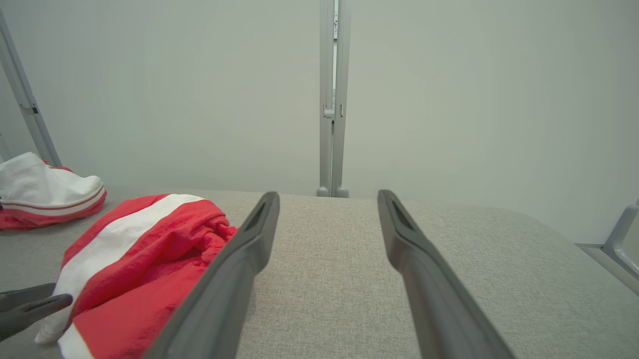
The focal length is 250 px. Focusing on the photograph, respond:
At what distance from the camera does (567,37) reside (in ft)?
1.927

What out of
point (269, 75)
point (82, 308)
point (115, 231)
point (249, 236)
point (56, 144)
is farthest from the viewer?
point (56, 144)

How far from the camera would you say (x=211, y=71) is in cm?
69.1

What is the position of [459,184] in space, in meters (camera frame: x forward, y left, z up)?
(0.765, -0.437, -0.018)

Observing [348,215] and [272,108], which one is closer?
[348,215]

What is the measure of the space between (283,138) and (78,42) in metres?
0.665

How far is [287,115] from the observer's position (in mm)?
724

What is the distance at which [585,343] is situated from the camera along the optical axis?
0.216 metres

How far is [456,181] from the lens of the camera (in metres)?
0.762

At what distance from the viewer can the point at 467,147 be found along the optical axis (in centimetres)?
71.8

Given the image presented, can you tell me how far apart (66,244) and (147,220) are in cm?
20.7

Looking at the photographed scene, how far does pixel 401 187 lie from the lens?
2.580 ft

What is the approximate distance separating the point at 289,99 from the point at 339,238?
0.487m

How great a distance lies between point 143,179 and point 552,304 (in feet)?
3.496

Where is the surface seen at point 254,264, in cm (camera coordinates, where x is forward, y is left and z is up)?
(8.2, 2.2, -2.8)

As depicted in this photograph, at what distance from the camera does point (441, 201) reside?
0.789m

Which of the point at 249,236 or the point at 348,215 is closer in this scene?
the point at 249,236

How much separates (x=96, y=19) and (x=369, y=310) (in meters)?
0.987

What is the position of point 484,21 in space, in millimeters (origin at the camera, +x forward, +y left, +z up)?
(595, -413, 395)

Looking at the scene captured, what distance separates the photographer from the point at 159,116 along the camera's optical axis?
2.484 feet

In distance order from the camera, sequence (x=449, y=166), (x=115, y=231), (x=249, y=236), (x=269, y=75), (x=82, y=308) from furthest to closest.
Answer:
(x=449, y=166) → (x=269, y=75) → (x=115, y=231) → (x=82, y=308) → (x=249, y=236)

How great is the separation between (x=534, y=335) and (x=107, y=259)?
1.328 ft

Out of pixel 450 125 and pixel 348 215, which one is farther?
pixel 450 125
